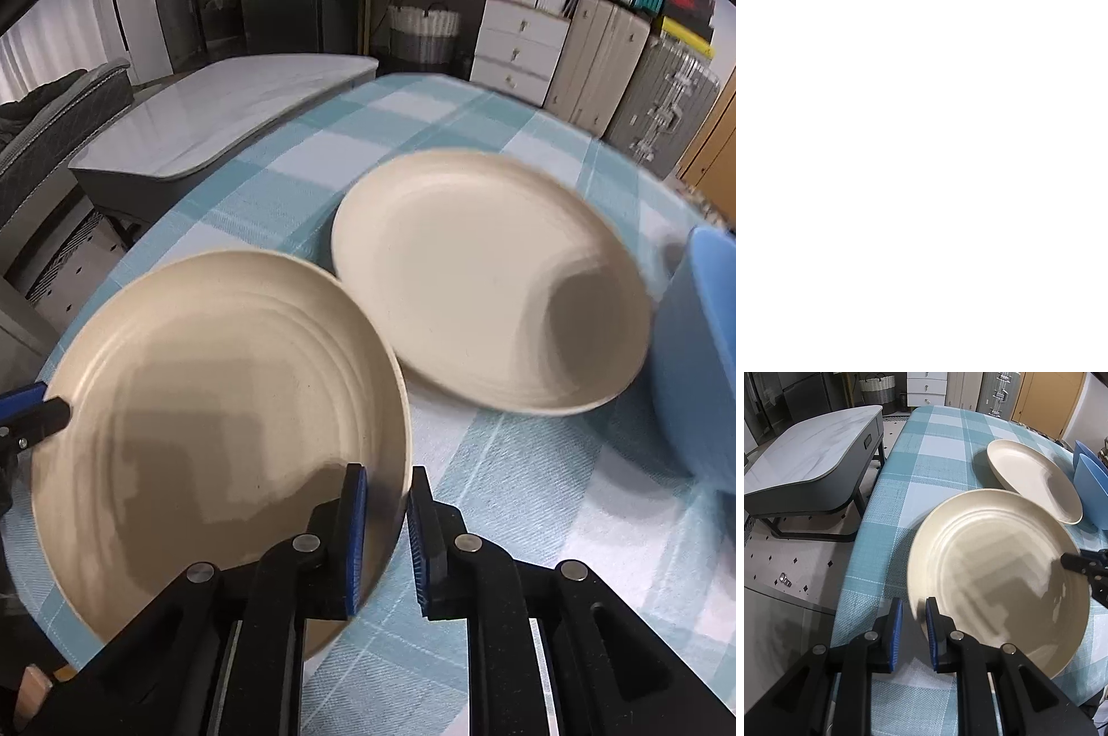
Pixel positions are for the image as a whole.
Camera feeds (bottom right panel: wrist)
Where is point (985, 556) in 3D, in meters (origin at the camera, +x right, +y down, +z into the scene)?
(0.059, 0.002, 0.162)

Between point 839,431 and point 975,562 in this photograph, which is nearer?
point 975,562

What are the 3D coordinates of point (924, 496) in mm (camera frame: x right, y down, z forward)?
(-1, -69, 199)

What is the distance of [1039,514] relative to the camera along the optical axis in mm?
169

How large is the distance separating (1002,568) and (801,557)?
76.1 cm

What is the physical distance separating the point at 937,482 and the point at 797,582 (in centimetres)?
67.9

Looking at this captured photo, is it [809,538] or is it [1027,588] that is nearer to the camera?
[1027,588]

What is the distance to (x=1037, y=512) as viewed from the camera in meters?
0.170

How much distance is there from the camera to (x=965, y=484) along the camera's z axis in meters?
0.215

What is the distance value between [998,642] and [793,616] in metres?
0.308

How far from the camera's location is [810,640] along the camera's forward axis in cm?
25.7

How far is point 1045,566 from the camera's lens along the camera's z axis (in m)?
0.160

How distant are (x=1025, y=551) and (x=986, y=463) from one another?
16.5 centimetres

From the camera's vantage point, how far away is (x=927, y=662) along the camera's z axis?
0.126 m

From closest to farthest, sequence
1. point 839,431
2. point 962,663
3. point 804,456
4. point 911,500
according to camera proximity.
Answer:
point 962,663
point 911,500
point 804,456
point 839,431

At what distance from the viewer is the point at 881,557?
0.162m

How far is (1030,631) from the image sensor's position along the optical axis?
0.433 ft
